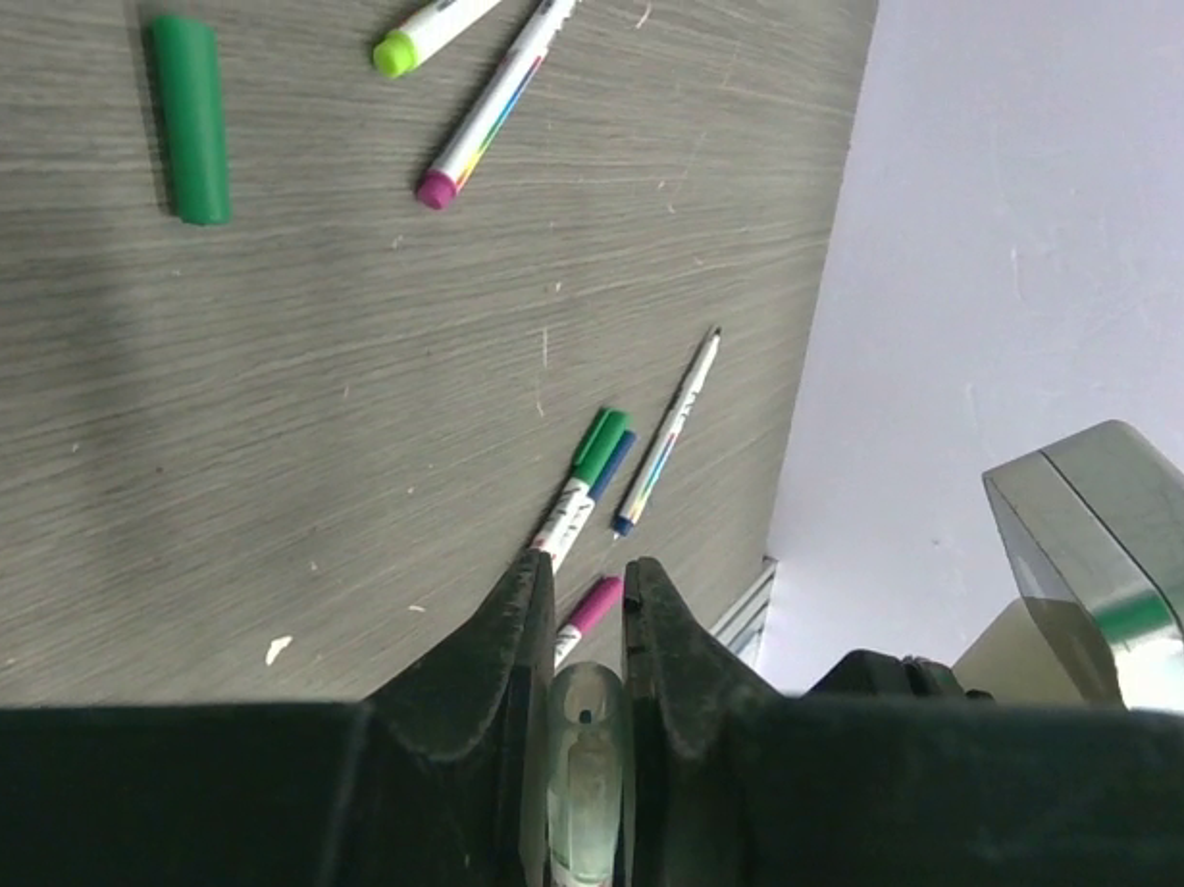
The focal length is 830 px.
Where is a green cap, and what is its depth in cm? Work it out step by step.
Location: (609, 424)
Endpoints: (579, 480), (618, 411)
Size in the image = sqrt((618 - 579)^2 + (480 - 411)^2) = 79 px
Real size ≈ 3.8 cm
Depth = focal length * real size / size in the image = 830 * 3.8 / 79 = 39.9 cm
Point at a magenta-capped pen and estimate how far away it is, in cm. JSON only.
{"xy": [592, 605], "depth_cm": 43.6}
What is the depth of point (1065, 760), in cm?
3.2
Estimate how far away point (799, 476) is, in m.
0.732
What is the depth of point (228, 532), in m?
0.228
